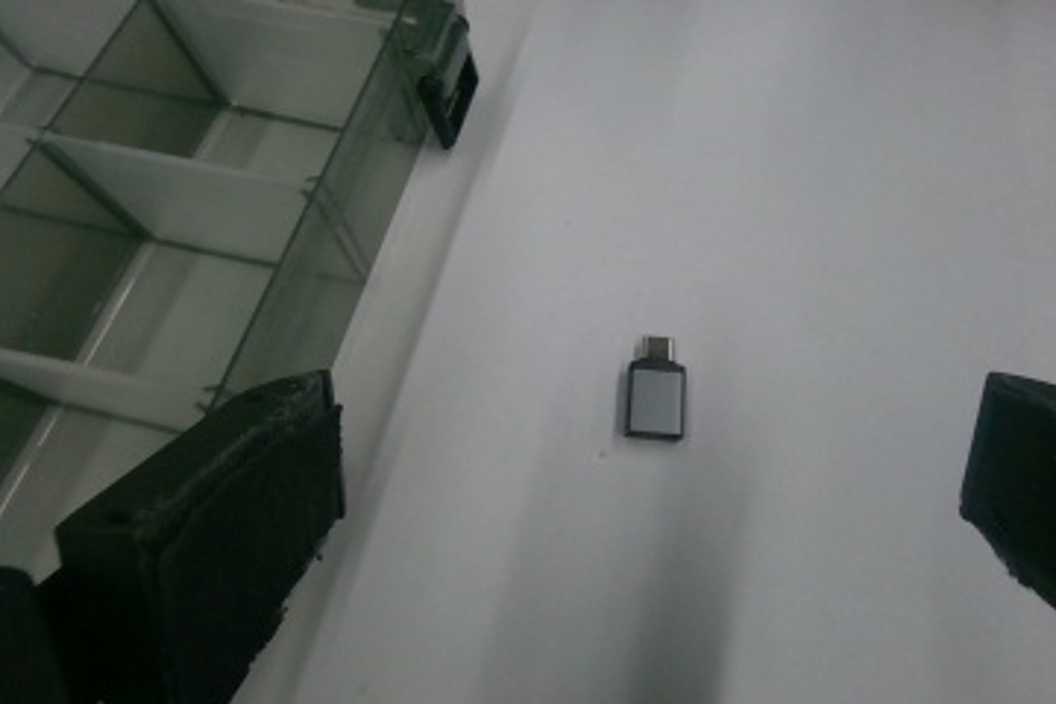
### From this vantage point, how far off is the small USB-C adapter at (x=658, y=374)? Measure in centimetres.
16.0 cm.

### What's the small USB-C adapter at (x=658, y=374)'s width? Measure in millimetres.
14 mm.

